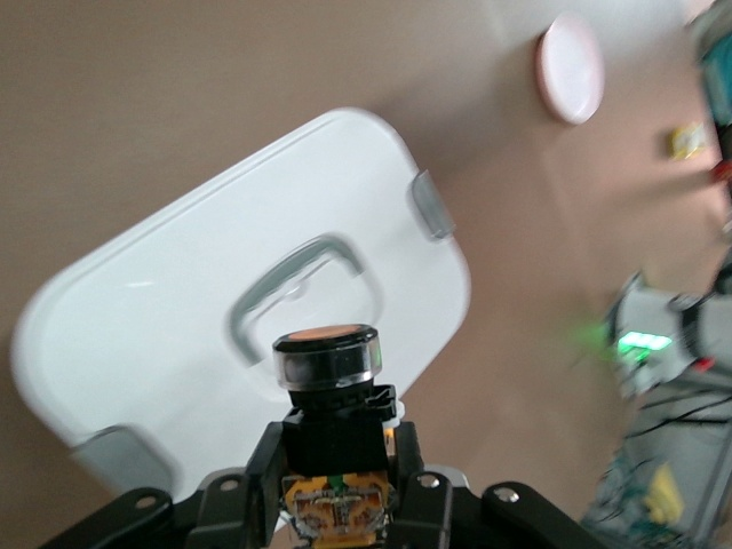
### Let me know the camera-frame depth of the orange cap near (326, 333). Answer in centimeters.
15.9 centimeters

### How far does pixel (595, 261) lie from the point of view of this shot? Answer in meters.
0.897 meters

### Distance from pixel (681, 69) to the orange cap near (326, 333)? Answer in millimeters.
1425 millimeters

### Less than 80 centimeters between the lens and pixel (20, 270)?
yes

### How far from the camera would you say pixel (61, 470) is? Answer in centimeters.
38.5 centimeters

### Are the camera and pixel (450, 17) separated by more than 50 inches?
no

